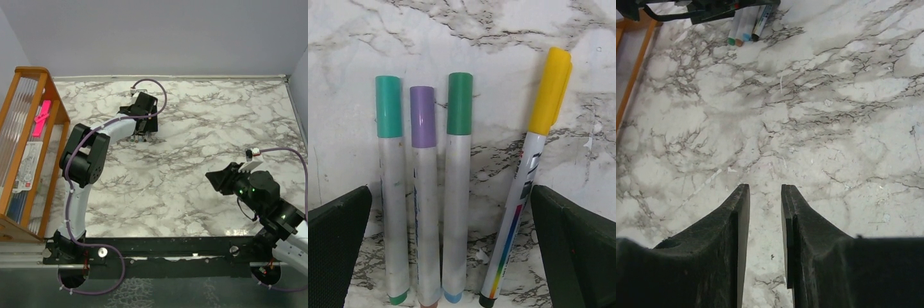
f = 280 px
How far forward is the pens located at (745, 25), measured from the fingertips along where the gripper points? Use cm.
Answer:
34.0 cm.
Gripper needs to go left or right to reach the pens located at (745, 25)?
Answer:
Left.
